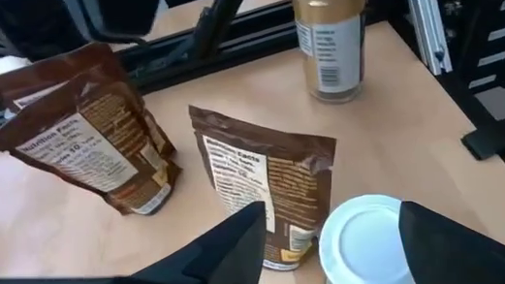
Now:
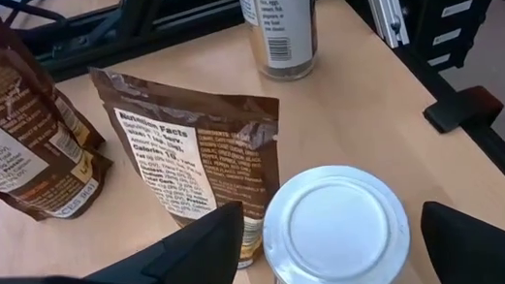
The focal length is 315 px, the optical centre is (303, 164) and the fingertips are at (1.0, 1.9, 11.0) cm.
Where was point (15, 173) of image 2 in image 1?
[115, 177]
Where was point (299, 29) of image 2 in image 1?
[348, 61]
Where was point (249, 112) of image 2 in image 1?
[311, 148]
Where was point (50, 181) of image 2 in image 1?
[138, 184]
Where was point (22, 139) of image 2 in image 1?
[122, 150]
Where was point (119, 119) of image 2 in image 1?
[205, 144]
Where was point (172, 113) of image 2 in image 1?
[248, 143]
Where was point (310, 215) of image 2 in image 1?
[357, 233]
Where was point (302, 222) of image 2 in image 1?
[351, 238]
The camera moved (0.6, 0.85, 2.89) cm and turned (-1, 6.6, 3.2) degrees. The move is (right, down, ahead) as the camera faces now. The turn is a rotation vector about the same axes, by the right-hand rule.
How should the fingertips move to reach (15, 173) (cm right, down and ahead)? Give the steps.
Match in image 1: (115, 177)
Lens distortion: small
Corrected for the turn = (115, 177) rotated by (1, -6.6, -3.2) degrees = (63, 185)
Parallax in x = 63 − 15 = 48 px
Pixels from centre = 63 − 303 = -240 px
Depth = (focal length × move right − pixels from centre × move ahead) ÷ parallax = (315 × 0.6 − (-240) × 2.89) ÷ 48 = (189 − (-693.6)) ÷ 48 = 882.6 ÷ 48 = 18.4 cm
Right of the camera ≈ -17.0 cm
Down from the camera ≈ 0.5 cm
From the fingertips = (right, down, depth) − fingertips = (-17.0, 0.5, 18.4) − (1.0, 1.9, 11.0) = (-18.0, -1.4, 7.4) cm
Would the fingertips close on that exact spot? no
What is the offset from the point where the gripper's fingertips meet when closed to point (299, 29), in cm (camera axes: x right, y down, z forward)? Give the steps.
Match in image 1: (348, 61)
Lens distortion: small
Corrected for the turn = (348, 61) rotated by (1, -6.6, -3.2) degrees = (306, 54)
Parallax in y = 54 − 29 = 25 px
Pixels from centre = 54 − 164 = -110 px
Depth = (focal length × move down − pixels from centre × move ahead) ÷ parallax = (315 × 0.85 − (-110) × 2.89) ÷ 25 = (267.75 − (-317.9)) ÷ 25 = 585.65 ÷ 25 = 23.4 cm
Right of the camera = (x − centre x) × depth ÷ focal length = (299 − 303) × 23.4 ÷ 315 = -0.3 cm
Down from the camera = (y − centre y) × depth ÷ focal length = (29 − 164) × 23.4 ÷ 315 = -10.0 cm
From the fingertips = (right, down, depth) − fingertips = (-0.3, -10.0, 23.4) − (1.0, 1.9, 11.0) = (-1.3, -11.9, 12.4) cm
Would the fingertips close on that exact spot? no
